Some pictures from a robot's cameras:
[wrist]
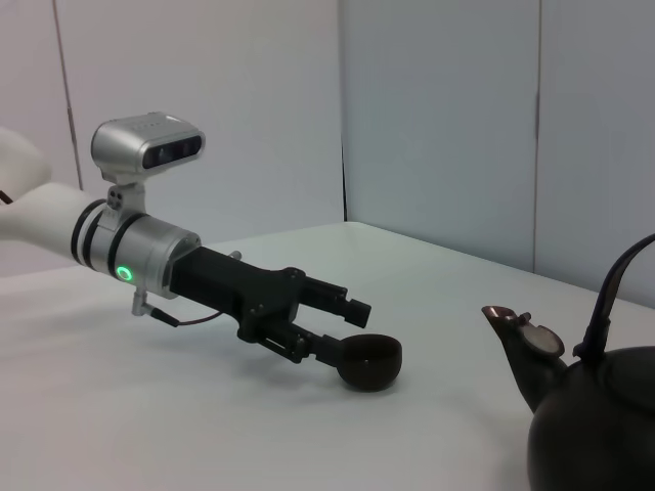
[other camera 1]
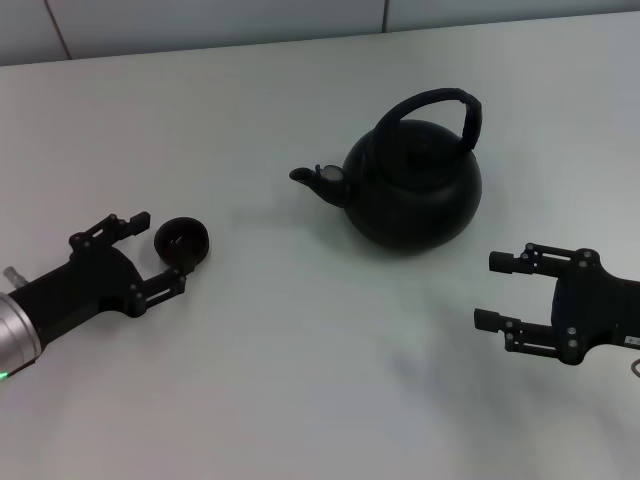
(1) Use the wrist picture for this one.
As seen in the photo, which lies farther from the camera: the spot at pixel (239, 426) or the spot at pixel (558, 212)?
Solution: The spot at pixel (558, 212)
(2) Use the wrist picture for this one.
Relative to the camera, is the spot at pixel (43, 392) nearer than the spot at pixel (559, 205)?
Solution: Yes
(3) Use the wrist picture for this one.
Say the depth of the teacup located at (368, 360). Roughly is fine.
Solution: Roughly 44cm
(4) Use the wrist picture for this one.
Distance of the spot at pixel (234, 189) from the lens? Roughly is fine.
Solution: Roughly 91cm
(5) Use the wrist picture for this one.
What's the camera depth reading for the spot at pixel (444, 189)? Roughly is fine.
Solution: Roughly 82cm
